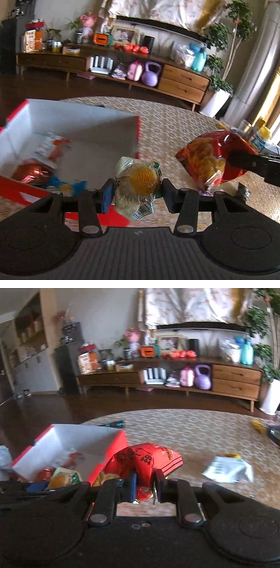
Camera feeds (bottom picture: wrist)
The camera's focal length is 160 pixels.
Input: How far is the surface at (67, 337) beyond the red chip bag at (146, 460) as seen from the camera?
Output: 2002 mm
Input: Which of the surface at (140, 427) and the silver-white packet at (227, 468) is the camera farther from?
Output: The surface at (140, 427)
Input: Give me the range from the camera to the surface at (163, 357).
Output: 1667 mm
